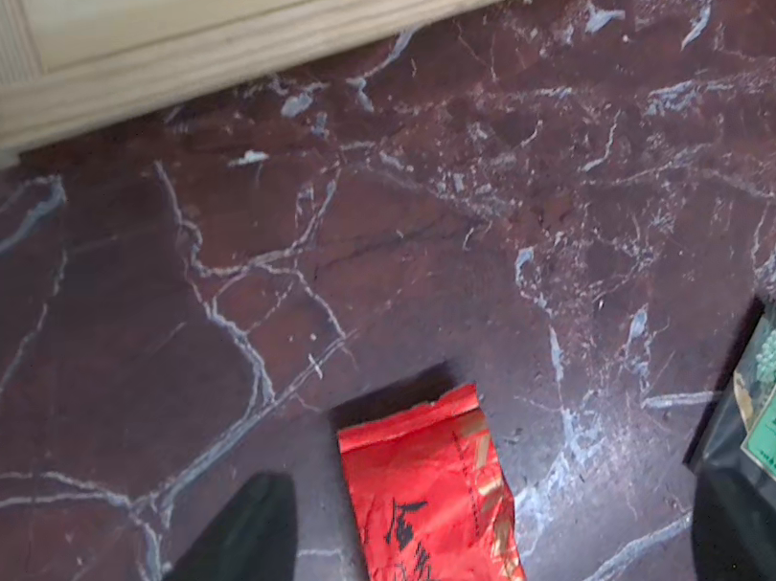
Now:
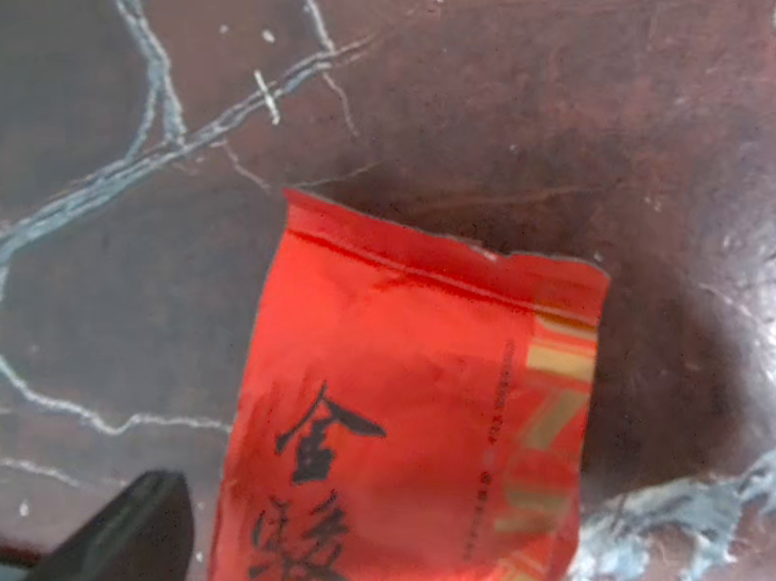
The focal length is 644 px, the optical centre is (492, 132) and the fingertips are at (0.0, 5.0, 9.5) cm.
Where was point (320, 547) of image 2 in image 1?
[422, 571]
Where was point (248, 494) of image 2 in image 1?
[382, 569]
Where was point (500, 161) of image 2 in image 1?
[424, 366]
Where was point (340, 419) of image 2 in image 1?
[408, 510]
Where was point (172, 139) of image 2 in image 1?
[268, 400]
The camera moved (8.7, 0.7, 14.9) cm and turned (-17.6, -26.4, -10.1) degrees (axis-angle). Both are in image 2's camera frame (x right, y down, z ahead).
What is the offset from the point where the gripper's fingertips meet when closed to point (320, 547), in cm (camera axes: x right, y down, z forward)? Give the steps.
Match in image 1: (422, 571)
Lens distortion: small
Without the rotation = (422, 571) rotated by (17.6, 26.4, 10.1) degrees = (664, 341)
Shift in x = 664 - 320 = 344 px
Pixels from centre = 664 - 492 = 172 px
Depth = (focal length · move right - pixels from centre · move ahead) / shift = (644 · 8.7 - 172 · 14.9) / 344 = (5602.8 - 2562.8) / 344 = 3040 / 344 = 8.8 cm
Right of the camera ≈ -2.4 cm
Down from the camera ≈ 5.3 cm
Offset = (right, down, depth) - fingertips = (-2.4, 5.3, 8.8) - (0.0, 5.0, 9.5) = (-2.4, 0.3, -0.7) cm
Between the fingers? maybe
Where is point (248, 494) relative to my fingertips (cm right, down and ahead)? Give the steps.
Match in image 1: (382, 569)
Lens distortion: small
Without the rotation = (382, 569) rotated by (17.6, 26.4, 10.1) degrees = (630, 327)
Shift in x = 630 - 248 = 382 px
Pixels from centre = 630 - 492 = 138 px
Depth = (focal length · move right - pixels from centre · move ahead) / shift = (644 · 8.7 - 138 · 14.9) / 382 = (5602.8 - 2056.2) / 382 = 3546.6 / 382 = 9.3 cm
Right of the camera ≈ -3.5 cm
Down from the camera ≈ 4.9 cm
Offset = (right, down, depth) - fingertips = (-3.5, 4.9, 9.3) - (0.0, 5.0, 9.5) = (-3.5, -0.1, -0.2) cm
Between the fingers? maybe
